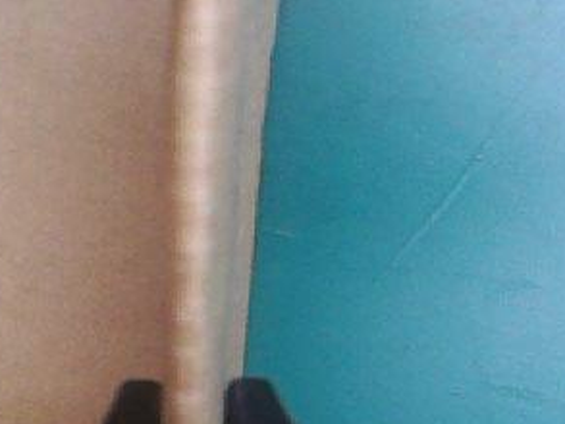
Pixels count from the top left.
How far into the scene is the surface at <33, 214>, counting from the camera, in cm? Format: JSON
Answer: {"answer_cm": 18.0}
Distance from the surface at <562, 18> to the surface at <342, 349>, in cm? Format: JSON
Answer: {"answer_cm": 7.1}
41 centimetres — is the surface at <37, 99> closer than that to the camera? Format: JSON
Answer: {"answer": true}
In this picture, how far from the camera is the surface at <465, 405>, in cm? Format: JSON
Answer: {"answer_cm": 18.6}
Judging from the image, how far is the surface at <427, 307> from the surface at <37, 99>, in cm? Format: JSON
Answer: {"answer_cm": 8.2}
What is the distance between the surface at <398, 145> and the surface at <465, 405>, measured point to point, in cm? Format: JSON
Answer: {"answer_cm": 5.2}
